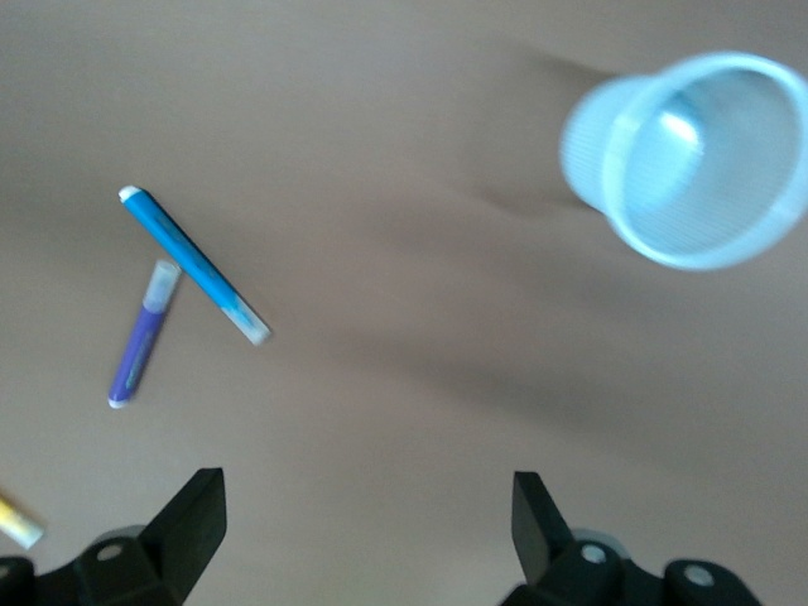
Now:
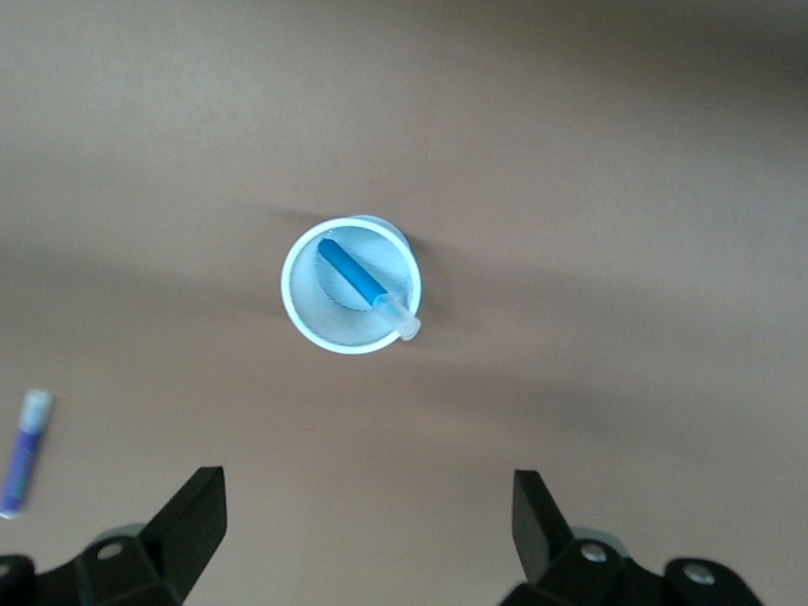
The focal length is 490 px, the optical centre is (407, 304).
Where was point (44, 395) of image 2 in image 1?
[174, 268]
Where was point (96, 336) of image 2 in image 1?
[246, 197]
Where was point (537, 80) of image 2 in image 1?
out of view
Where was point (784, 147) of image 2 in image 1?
out of view
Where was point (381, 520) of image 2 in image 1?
[556, 465]
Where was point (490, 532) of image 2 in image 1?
[679, 493]
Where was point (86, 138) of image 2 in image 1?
out of view
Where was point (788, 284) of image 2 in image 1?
out of view
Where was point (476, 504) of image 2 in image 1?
[674, 460]
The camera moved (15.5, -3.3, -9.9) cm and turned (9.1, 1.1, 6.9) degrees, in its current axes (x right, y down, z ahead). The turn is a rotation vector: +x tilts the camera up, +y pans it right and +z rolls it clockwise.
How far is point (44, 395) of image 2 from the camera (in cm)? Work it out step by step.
Match in image 1: (174, 268)
Lens distortion: small
With the camera's turn undone = (174, 268) rotated by (-9.1, -1.1, -6.9) degrees = (163, 375)
Parallax in x = 163 - 44 = 119 px
Pixels from centre = 163 - 407 = -244 px
Depth = (focal length * move right - pixels from centre * move ahead) / parallax = (490 * 15.5 - (-244) * (-9.9)) / 119 = (7595 - 2415.6) / 119 = 5179.4 / 119 = 43.5 cm
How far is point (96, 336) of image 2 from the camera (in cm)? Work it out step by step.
Match in image 1: (246, 197)
Lens distortion: small
With the camera's turn undone = (246, 197) rotated by (-9.1, -1.1, -6.9) degrees = (232, 296)
Parallax in x = 232 - 96 = 136 px
Pixels from centre = 232 - 407 = -175 px
Depth = (focal length * move right - pixels from centre * move ahead) / parallax = (490 * 15.5 - (-175) * (-9.9)) / 136 = (7595 - 1732.5) / 136 = 5862.5 / 136 = 43.1 cm
